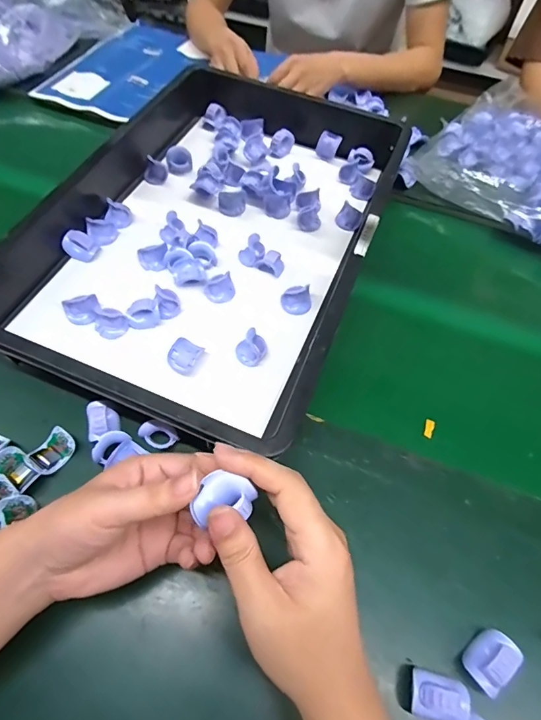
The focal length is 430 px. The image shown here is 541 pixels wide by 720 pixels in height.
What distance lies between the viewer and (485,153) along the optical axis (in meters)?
0.714

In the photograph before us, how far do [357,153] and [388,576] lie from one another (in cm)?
57.6

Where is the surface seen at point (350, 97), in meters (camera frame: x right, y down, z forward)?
(0.149, -0.493, 0.795)

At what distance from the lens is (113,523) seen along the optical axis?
0.271 m

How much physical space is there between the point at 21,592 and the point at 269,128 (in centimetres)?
71.0

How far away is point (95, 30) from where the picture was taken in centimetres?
86.7

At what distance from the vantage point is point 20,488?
378 millimetres

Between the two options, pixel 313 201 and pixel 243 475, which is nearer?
pixel 243 475

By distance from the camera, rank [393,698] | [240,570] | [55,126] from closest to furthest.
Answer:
[240,570] < [393,698] < [55,126]

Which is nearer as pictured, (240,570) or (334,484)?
(240,570)

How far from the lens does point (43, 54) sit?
764mm

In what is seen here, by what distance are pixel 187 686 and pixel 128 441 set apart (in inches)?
7.83

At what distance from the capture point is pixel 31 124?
787 millimetres

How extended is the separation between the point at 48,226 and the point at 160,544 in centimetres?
38.9

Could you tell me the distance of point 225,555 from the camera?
256 millimetres

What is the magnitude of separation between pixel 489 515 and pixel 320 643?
0.244 meters

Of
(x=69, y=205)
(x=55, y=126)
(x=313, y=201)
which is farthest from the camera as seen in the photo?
(x=55, y=126)

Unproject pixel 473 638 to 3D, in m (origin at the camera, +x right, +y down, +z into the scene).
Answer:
(0.166, 0.229, 0.367)

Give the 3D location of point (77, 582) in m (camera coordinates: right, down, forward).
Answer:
(-0.131, 0.151, 0.289)

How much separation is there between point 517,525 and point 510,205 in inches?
18.11

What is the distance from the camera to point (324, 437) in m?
0.443

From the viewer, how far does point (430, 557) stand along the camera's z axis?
396mm

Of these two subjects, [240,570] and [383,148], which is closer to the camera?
[240,570]
